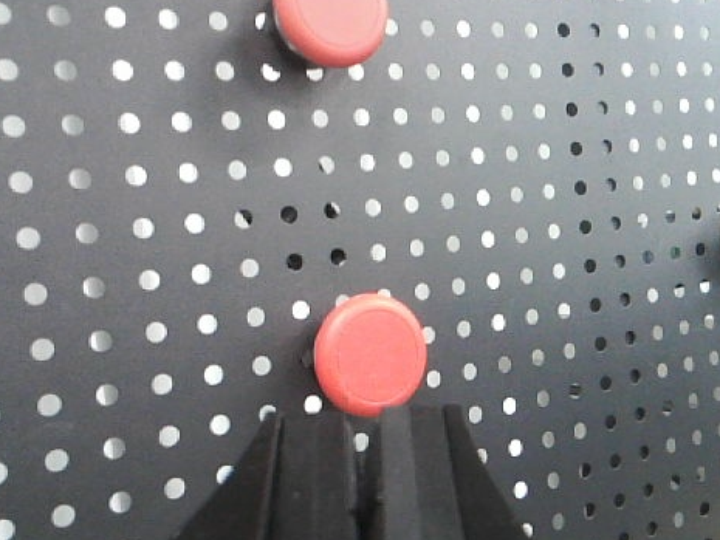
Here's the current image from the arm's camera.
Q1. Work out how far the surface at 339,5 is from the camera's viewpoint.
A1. 23.4 centimeters

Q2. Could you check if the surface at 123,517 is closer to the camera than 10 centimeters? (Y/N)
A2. N

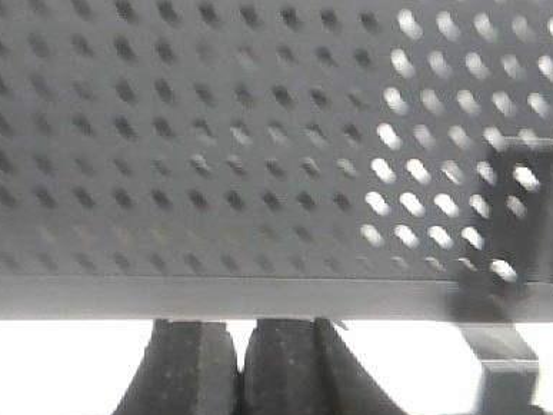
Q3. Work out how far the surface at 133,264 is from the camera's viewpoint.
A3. 31.4 centimeters

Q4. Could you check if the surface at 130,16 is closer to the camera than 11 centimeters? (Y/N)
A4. N

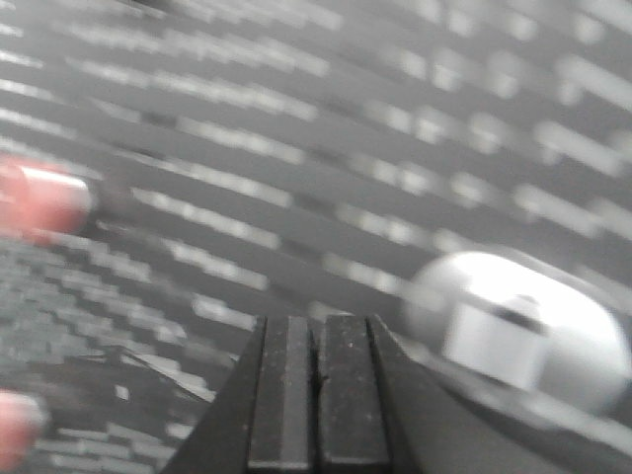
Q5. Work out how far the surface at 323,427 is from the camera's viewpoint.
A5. 7.9 centimeters

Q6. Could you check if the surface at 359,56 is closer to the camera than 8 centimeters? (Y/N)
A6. N

